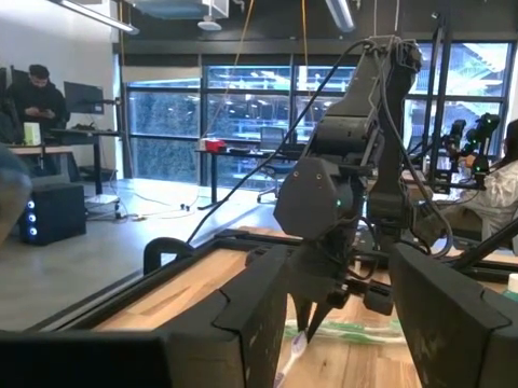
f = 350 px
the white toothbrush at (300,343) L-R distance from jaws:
0.9 in left
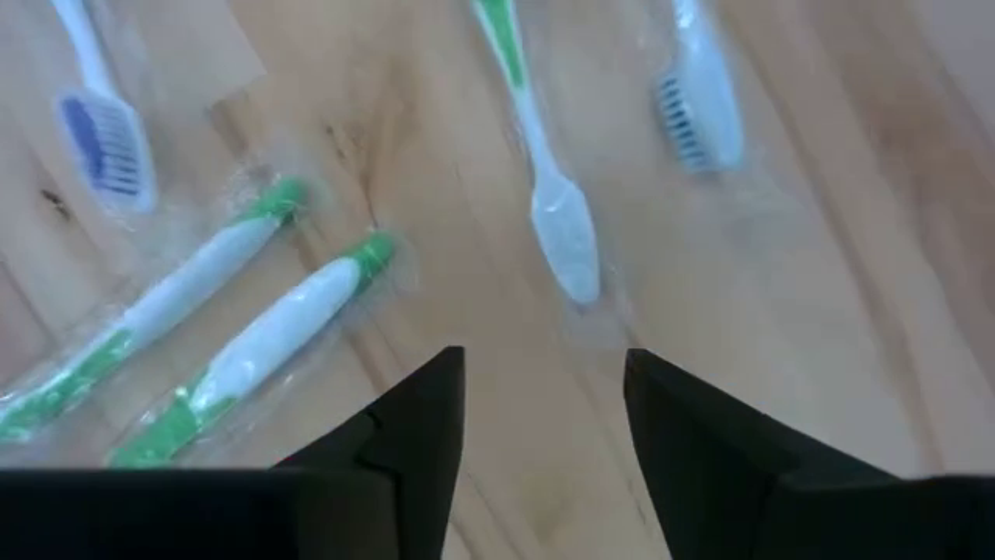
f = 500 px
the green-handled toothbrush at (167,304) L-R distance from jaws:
4.0 in left
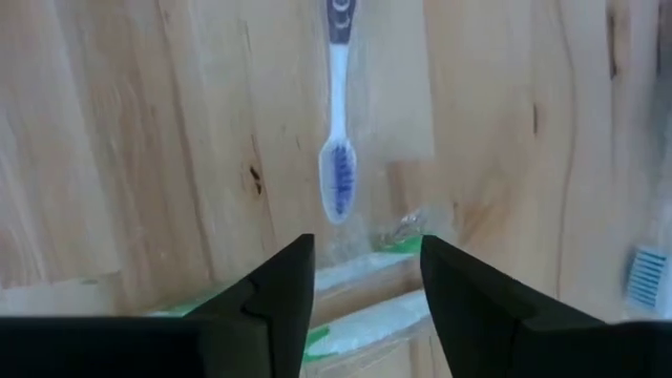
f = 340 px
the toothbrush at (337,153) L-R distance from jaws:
0.4 in left
